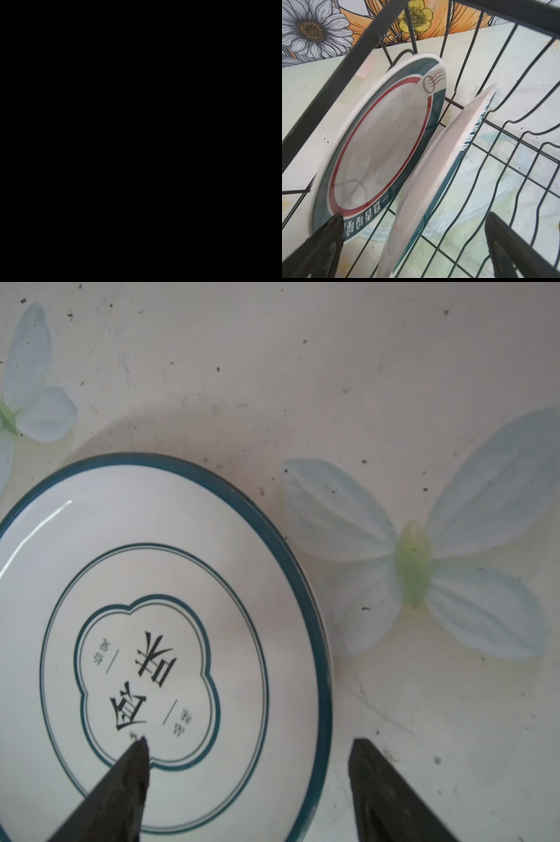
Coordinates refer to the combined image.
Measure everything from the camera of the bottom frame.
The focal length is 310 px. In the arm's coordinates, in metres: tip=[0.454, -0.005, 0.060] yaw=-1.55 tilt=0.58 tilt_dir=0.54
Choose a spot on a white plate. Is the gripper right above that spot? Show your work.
White plate: at (29, 631)
Going straight down, the gripper lands at: (269, 720)
Error right in the picture ≈ -0.119 m
Error up in the picture ≈ 0.027 m
Picture right, in the arm's axes = (cos(yaw), sin(yaw)) = (cos(-1.55), sin(-1.55)) = (0.021, -1.000)
Picture up, in the arm's axes = (-sin(yaw), cos(yaw)) = (1.000, 0.021)
Move = error right · picture right + error up · picture up = -0.119 · (0.021, -1.000) + 0.027 · (1.000, 0.021) = (0.025, 0.120) m
New position = tip + move = (0.454, -0.005) + (0.025, 0.120) = (0.479, 0.115) m
Distance to move = √(0.025² + 0.120²) = 0.123 m
Lined up (within 0.02 m)? 0.123 ≥ 0.02, so no
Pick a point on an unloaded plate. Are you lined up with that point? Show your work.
Unloaded plate: at (140, 572)
Going straight down, the gripper lands at: (269, 720)
Error right in the picture ≈ -0.059 m
Error up in the picture ≈ 0.053 m
Picture right, in the arm's axes = (cos(yaw), sin(yaw)) = (cos(-1.55), sin(-1.55)) = (0.021, -1.000)
Picture up, in the arm's axes = (-sin(yaw), cos(yaw)) = (1.000, 0.021)
Move = error right · picture right + error up · picture up = -0.059 · (0.021, -1.000) + 0.053 · (1.000, 0.021) = (0.052, 0.060) m
New position = tip + move = (0.454, -0.005) + (0.052, 0.060) = (0.506, 0.055) m
Distance to move = √(0.052² + 0.060²) = 0.079 m
Lined up (within 0.02 m)? 0.079 ≥ 0.02, so no
